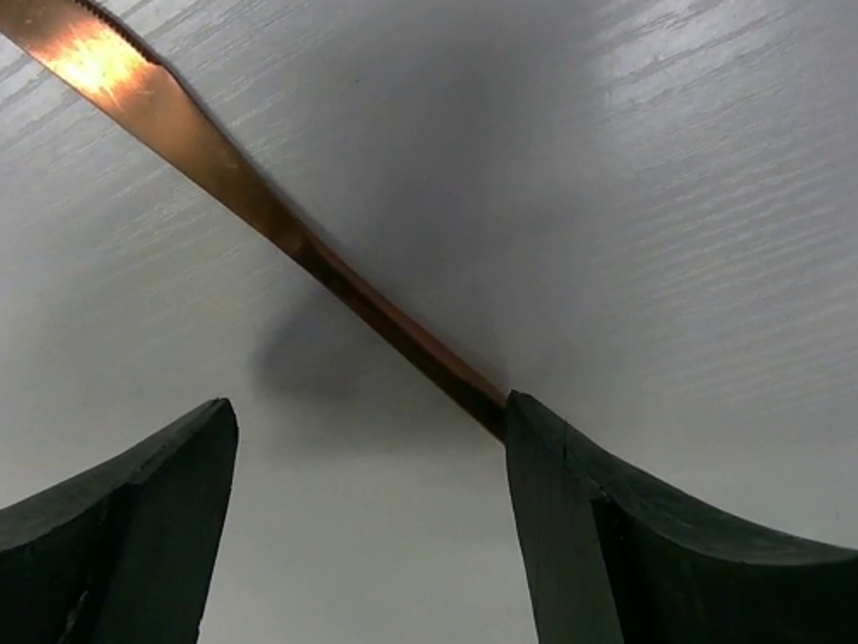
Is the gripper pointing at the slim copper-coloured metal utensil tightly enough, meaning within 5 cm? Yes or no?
no
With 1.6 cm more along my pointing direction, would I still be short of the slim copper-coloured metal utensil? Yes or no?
yes
